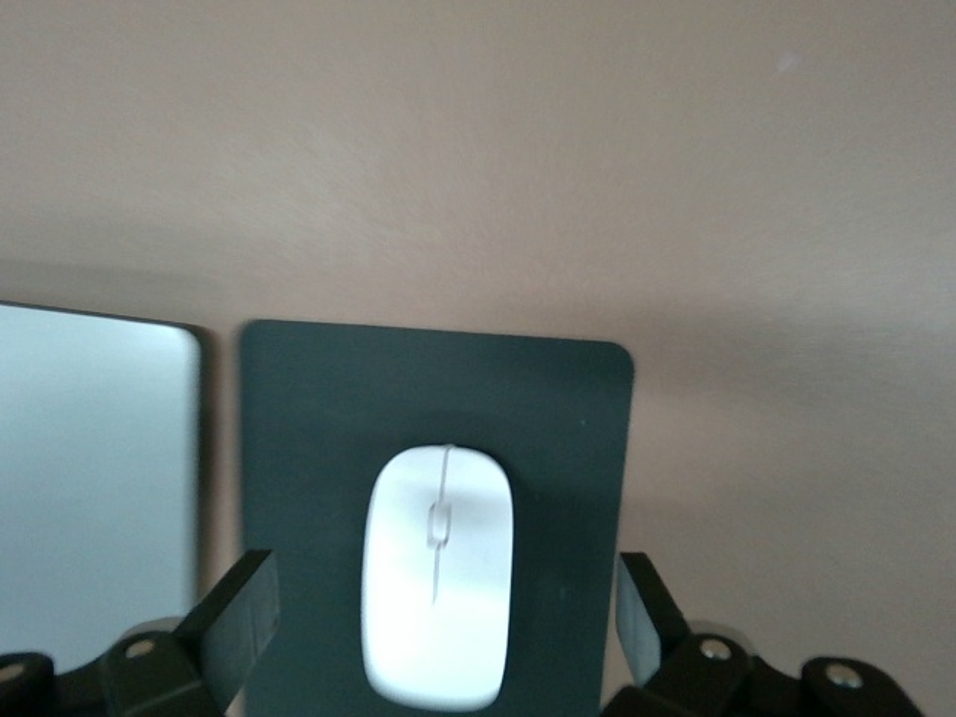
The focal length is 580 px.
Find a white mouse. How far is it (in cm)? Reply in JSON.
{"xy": [439, 526], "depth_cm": 21.8}
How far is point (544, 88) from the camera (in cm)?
21.1
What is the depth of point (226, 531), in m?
0.246
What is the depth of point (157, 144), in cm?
22.5
